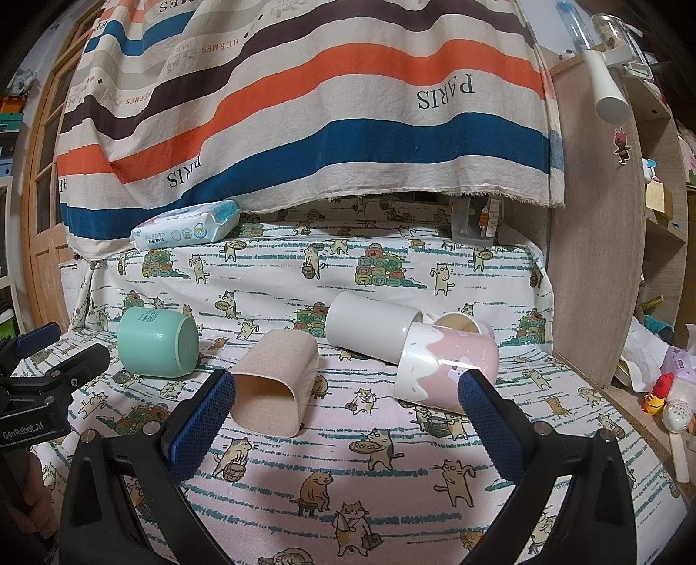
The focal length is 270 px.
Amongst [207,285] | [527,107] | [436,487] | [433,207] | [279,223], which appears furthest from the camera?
[433,207]

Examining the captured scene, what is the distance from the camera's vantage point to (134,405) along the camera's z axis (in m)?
0.214

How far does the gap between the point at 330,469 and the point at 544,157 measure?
486mm

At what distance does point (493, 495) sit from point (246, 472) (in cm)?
19.7

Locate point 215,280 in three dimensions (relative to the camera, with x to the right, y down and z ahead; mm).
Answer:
(-221, -21, 406)

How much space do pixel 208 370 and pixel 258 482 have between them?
0.189 m

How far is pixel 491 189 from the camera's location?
29.9 centimetres

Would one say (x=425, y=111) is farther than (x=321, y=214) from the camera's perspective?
No

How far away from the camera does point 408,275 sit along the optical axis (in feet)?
1.310

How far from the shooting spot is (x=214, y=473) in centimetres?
16.1

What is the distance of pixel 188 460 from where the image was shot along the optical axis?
6.2 centimetres

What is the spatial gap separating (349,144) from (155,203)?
17.62 inches

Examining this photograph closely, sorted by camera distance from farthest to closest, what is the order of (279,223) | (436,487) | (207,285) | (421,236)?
(279,223) > (421,236) > (207,285) > (436,487)

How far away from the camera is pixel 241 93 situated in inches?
13.80

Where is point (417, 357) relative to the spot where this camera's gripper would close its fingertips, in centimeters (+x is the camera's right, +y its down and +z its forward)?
(6.1, 2.1, 10.0)

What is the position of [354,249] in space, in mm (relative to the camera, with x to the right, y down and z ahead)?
(9, -64, 389)

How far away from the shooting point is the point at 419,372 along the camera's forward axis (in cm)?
22.5

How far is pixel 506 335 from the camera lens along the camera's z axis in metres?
0.409

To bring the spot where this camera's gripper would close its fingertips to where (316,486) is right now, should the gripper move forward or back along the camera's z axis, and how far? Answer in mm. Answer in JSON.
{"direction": "forward", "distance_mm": 33}

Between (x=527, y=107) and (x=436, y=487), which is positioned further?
(x=527, y=107)

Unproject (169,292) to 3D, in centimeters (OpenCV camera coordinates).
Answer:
(-32.3, -0.1, 40.7)

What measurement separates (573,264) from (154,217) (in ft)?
2.545

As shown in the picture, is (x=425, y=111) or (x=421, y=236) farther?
(x=421, y=236)

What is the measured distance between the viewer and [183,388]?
265mm

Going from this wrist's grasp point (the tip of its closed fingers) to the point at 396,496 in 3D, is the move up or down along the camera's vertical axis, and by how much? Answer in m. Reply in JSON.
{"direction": "down", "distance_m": 0.112}

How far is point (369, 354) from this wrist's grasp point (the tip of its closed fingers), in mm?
225

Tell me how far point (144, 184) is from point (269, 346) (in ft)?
1.582
